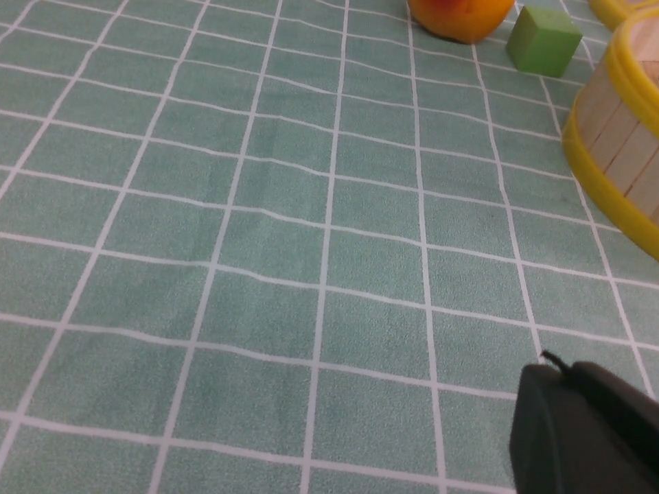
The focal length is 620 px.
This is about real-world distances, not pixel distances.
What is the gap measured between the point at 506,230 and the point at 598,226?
2.37 inches

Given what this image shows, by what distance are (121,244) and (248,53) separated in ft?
0.613

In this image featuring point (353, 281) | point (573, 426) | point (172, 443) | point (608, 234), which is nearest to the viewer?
point (573, 426)

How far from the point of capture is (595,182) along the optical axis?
0.355 meters

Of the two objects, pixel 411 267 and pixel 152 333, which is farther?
pixel 411 267

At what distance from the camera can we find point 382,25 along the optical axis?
1.531 feet

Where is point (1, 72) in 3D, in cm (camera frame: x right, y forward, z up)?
(-17.1, 32.2, 9.1)

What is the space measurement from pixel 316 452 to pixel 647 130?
0.236m

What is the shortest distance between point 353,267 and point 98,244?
10.9 centimetres

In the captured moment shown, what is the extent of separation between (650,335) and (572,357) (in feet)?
0.162

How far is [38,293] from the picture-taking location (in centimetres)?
23.1

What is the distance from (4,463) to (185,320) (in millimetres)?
77

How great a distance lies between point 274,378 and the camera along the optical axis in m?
0.228

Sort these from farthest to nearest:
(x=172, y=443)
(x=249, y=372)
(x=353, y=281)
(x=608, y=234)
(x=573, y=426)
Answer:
(x=608, y=234) → (x=353, y=281) → (x=249, y=372) → (x=172, y=443) → (x=573, y=426)

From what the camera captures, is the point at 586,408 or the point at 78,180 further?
the point at 78,180

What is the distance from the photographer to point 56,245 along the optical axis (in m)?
0.249

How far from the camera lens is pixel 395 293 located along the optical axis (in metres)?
0.273

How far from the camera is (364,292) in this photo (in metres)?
0.269

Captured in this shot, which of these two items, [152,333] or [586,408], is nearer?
[586,408]

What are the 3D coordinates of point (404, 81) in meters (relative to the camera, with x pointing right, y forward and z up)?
(0.050, 0.413, 0.110)

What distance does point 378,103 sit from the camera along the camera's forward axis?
384mm

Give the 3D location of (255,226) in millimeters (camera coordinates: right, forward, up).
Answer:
(-34, 283, 10)

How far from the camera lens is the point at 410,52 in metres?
0.445
